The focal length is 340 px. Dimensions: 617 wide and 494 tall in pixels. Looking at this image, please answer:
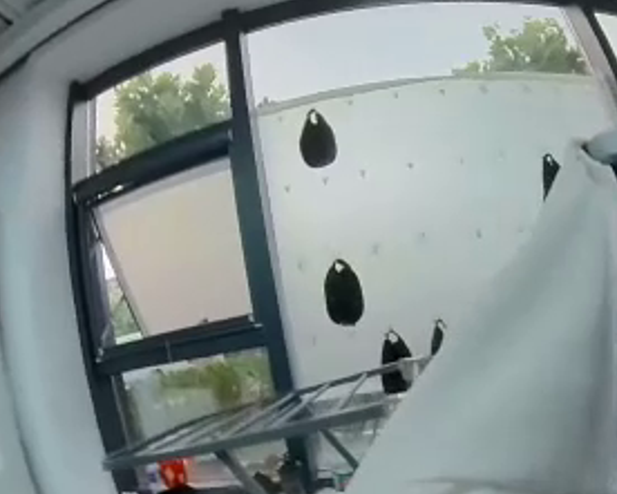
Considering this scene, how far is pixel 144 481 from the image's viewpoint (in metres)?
1.236

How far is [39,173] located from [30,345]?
79.8 cm

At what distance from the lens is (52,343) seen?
1251 mm

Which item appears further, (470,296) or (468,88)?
(468,88)

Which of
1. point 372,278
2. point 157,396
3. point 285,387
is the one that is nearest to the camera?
point 285,387

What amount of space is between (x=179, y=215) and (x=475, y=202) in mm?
1249

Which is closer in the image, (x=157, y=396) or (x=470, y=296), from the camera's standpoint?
(x=470, y=296)

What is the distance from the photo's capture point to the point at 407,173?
1381 millimetres

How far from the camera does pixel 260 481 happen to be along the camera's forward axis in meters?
1.102

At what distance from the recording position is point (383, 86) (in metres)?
1.491

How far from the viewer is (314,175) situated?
1.447 metres

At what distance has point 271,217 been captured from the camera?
1434 millimetres

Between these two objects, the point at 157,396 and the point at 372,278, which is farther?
the point at 157,396

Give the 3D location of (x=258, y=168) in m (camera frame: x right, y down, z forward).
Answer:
(-0.200, -0.318, 1.424)

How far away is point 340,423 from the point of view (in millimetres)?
416

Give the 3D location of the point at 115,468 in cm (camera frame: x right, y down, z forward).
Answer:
(-40.6, 41.2, 53.1)

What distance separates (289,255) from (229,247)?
274 mm

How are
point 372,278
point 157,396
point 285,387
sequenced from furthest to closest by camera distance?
1. point 157,396
2. point 372,278
3. point 285,387

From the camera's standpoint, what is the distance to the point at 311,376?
49.82 inches

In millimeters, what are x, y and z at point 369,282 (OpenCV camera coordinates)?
(237, 132, 1308)

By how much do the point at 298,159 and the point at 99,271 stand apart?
107.9cm

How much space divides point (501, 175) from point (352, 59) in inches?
32.52

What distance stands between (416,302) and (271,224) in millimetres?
653
